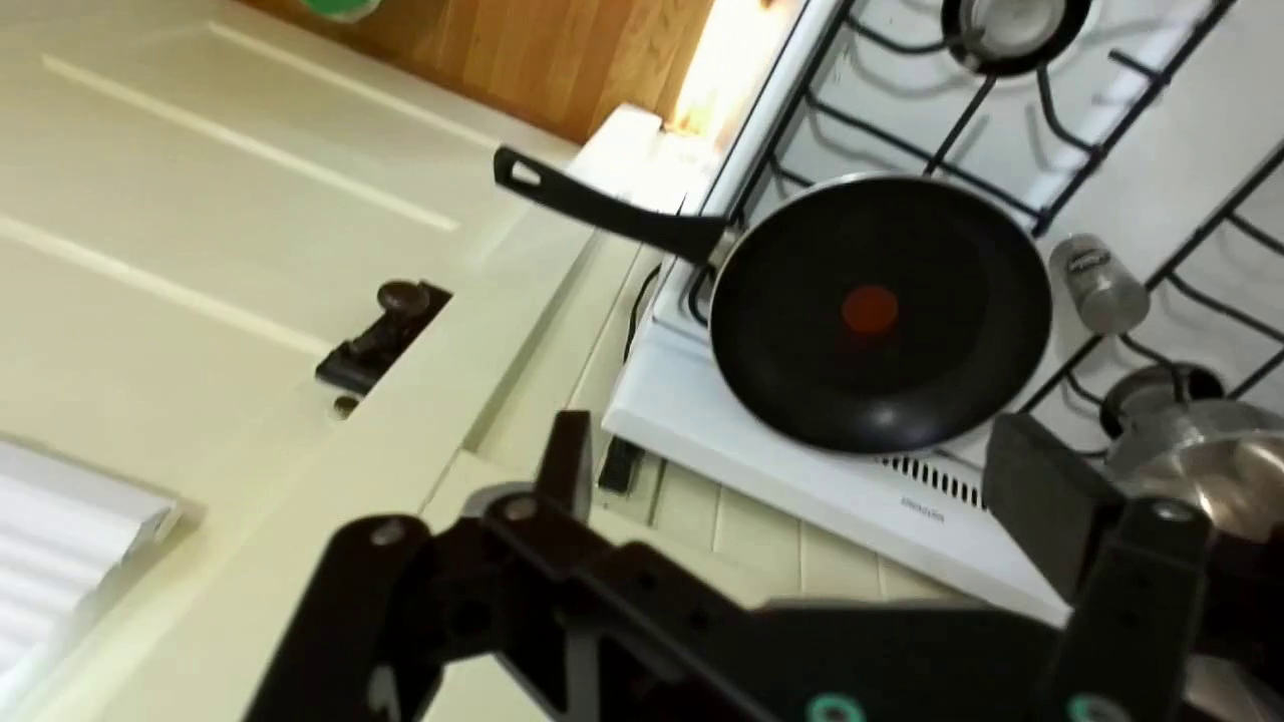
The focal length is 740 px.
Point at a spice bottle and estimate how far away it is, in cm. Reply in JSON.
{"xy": [1100, 286], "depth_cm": 53.6}
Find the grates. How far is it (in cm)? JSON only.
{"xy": [1098, 151], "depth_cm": 57.5}
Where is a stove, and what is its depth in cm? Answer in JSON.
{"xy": [1185, 169], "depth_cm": 57.1}
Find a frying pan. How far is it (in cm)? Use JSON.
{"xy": [902, 341], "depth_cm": 62.5}
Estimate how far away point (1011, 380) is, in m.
0.59
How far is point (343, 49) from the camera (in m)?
1.50
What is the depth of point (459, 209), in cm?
114.4
